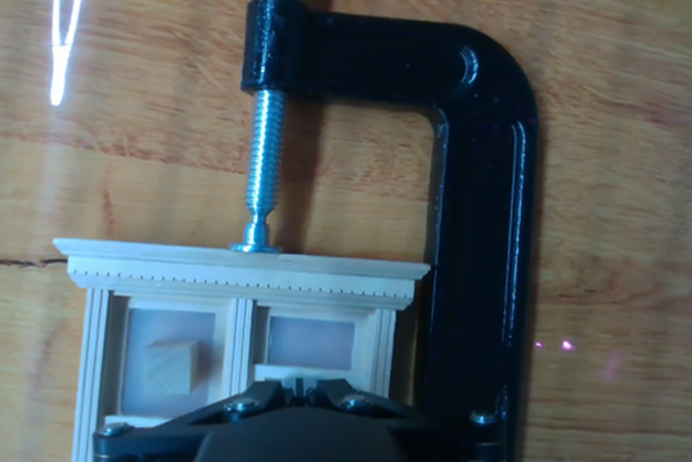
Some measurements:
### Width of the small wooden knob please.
2.1 cm

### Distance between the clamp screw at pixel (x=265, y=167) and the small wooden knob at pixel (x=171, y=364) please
9.4 cm

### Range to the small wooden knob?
25.0 cm

